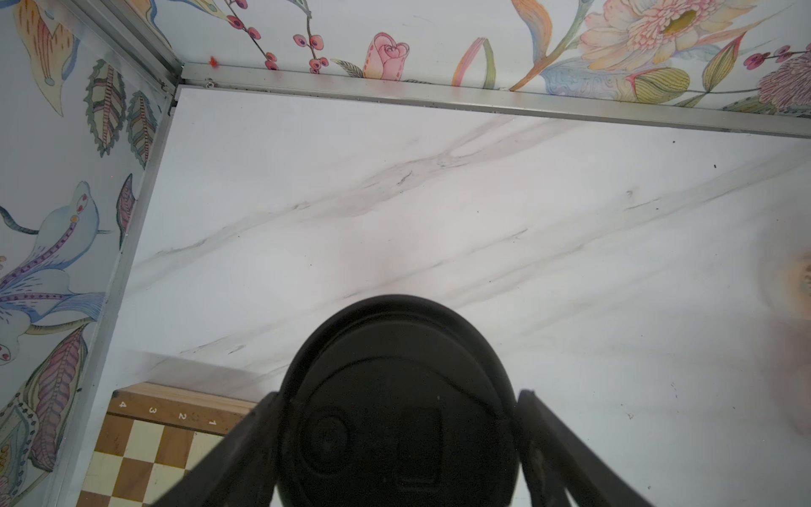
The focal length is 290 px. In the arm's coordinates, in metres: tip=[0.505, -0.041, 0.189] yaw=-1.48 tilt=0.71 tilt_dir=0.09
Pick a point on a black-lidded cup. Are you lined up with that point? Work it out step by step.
Black-lidded cup: at (394, 417)
Where the gripper would land if lowered straight down: (402, 408)
Offset right in the image ≈ -0.003 m
Offset up in the image ≈ -0.001 m
Image right, in the arm's axes = (cos(yaw), sin(yaw)) = (cos(-1.48), sin(-1.48)) = (0.091, -0.996)
Image up, in the arm's axes = (-sin(yaw), cos(yaw)) = (0.996, 0.091)
Move = offset right * image right + offset up * image up = -0.003 * (0.091, -0.996) + (-0.001) * (0.996, 0.091) = (-0.001, 0.003) m
New position = tip + move = (0.505, -0.041) + (-0.001, 0.003) = (0.504, -0.038) m
Length of the move = sqrt((-0.001)^2 + 0.003^2) = 0.003 m
Lined up (within 0.02 m)? 0.003 < 0.02, so yes
